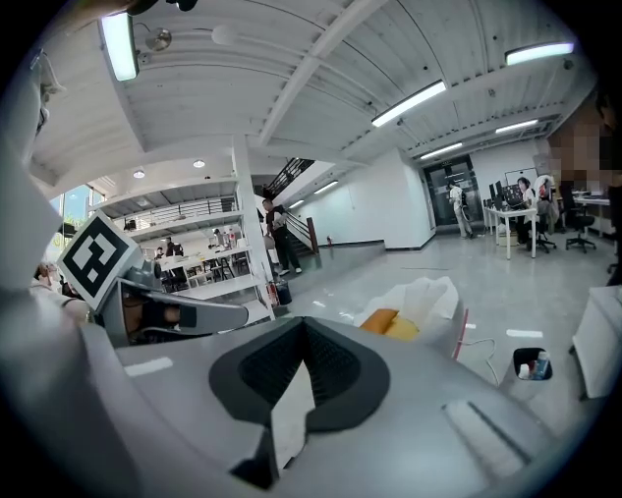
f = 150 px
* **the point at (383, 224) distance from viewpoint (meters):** 4.05
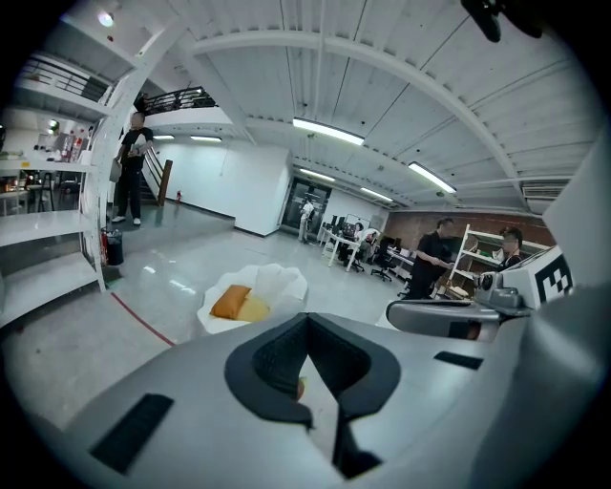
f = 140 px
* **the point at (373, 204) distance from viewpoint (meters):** 4.87
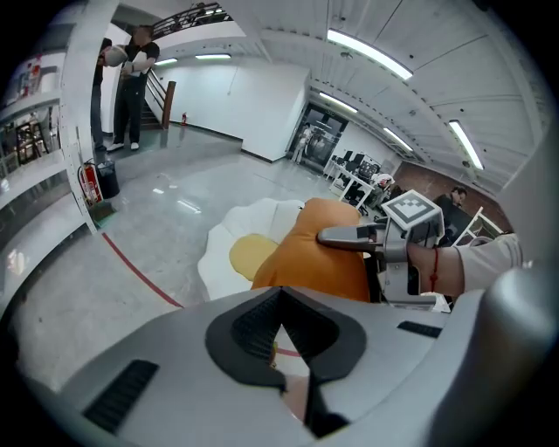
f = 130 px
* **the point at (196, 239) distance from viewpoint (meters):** 0.91
